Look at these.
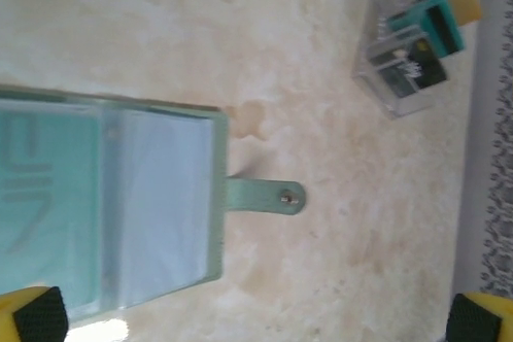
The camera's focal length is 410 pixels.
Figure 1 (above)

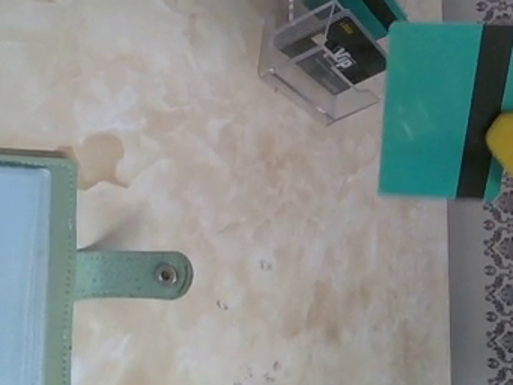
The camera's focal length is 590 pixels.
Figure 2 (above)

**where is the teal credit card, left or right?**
right

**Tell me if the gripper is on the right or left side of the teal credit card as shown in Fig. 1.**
right

